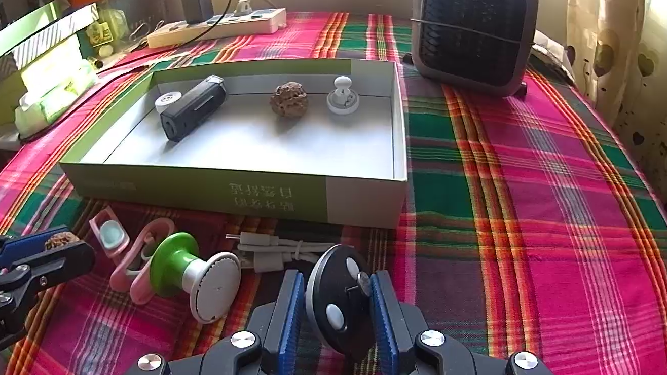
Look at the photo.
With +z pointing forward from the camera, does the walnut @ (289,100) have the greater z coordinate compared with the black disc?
Yes
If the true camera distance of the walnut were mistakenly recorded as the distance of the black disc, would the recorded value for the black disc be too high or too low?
Too high
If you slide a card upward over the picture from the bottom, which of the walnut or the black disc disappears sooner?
The black disc
